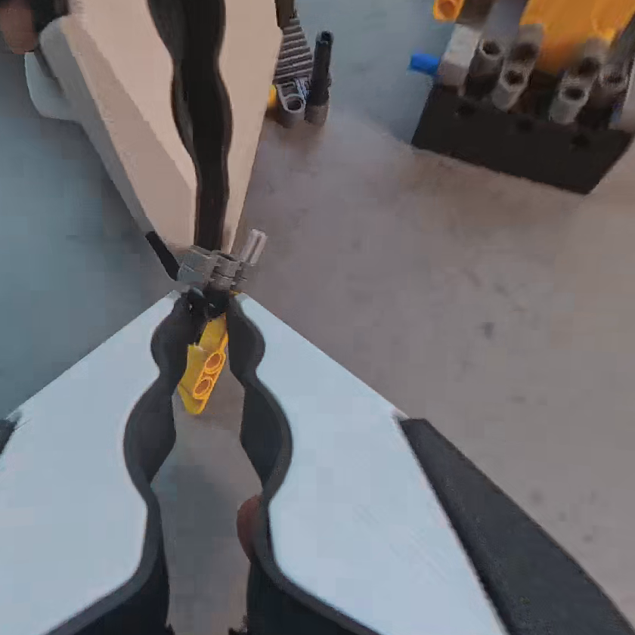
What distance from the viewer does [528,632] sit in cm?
6.8

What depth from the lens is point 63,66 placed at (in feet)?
0.43

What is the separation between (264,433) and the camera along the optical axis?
0.340 feet

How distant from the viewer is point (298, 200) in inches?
7.88

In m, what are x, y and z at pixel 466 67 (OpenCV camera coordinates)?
(0.038, -0.068, 0.182)

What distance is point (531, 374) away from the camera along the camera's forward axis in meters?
0.18

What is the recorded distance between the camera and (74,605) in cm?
6.2

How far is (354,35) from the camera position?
0.23 meters

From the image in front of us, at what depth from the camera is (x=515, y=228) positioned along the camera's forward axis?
0.667ft

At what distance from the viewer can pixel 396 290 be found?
191 millimetres
